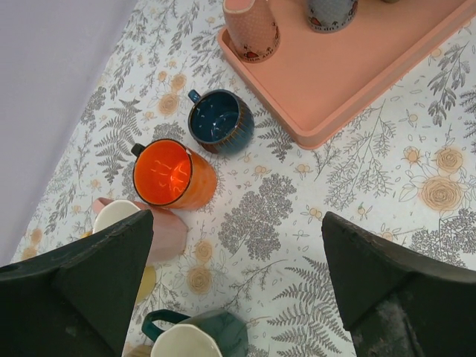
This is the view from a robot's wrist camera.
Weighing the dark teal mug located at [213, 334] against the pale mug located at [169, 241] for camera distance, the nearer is the dark teal mug.
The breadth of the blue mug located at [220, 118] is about 8.9 cm.
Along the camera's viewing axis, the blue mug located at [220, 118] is 43.9 cm out.
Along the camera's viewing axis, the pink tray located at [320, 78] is 39.0 cm out.
